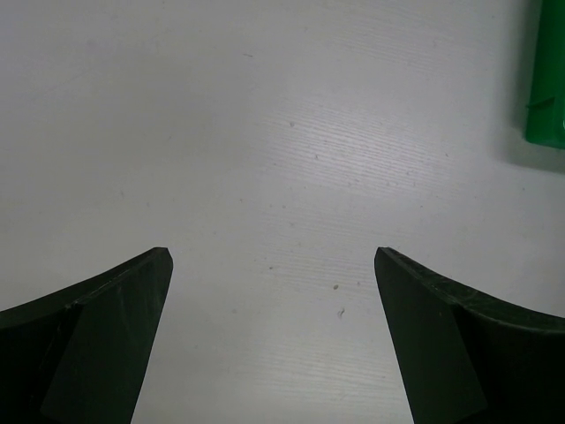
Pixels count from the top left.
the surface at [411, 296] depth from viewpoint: 11 centimeters.
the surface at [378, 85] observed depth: 36 centimeters.
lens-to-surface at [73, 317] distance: 8 centimeters.
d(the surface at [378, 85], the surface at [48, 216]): 35 centimeters.
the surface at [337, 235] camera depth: 36 centimeters.
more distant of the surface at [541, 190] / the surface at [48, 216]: The surface at [541, 190].
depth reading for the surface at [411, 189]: 37 centimeters.
